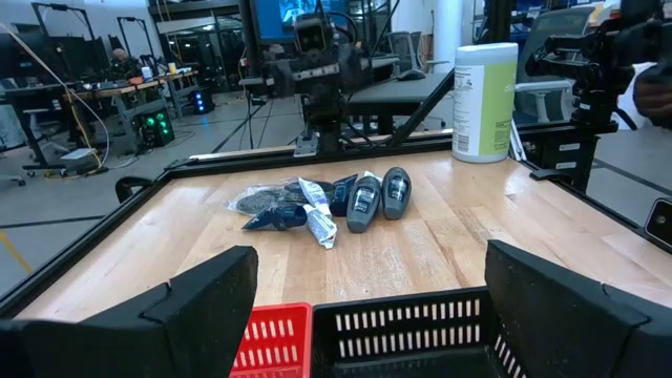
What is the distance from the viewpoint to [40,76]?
12.316ft

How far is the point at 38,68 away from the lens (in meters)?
3.738

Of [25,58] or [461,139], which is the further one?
[25,58]

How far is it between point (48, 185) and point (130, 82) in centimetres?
161.5

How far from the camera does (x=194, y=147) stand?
4239 millimetres

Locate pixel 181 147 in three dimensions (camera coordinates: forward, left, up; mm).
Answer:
(4383, 2040, 582)

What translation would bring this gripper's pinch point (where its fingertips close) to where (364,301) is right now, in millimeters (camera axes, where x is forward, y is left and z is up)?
(154, -10, -66)

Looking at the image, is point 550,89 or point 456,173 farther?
point 550,89

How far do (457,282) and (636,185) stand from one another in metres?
2.645

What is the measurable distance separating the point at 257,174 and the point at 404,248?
1.357 ft

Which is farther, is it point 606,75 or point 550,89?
point 550,89

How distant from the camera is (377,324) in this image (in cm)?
27.0

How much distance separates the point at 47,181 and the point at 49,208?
107.8 cm

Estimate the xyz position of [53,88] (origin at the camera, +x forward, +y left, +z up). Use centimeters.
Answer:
(379.3, 322.2, 117.0)

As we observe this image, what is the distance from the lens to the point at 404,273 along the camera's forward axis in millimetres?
377

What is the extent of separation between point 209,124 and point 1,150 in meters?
2.451

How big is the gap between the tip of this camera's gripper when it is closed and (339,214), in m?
0.401

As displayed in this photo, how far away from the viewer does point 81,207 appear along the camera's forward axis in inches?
116.85

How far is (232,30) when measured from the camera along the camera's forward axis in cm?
500.7

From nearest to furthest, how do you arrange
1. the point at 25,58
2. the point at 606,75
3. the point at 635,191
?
the point at 606,75 < the point at 635,191 < the point at 25,58

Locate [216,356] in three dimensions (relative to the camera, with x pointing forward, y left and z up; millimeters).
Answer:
(78, 28, -38)

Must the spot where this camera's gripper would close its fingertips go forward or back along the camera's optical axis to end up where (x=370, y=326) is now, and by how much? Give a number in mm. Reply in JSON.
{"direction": "forward", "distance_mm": 160}

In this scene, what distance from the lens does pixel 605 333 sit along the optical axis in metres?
0.063

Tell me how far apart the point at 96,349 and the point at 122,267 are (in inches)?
19.19

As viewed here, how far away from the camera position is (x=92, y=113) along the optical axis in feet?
13.214

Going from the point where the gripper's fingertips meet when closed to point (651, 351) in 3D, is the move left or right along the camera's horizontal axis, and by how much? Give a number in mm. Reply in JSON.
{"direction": "right", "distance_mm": 40}

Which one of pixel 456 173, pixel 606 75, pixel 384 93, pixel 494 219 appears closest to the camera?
pixel 494 219
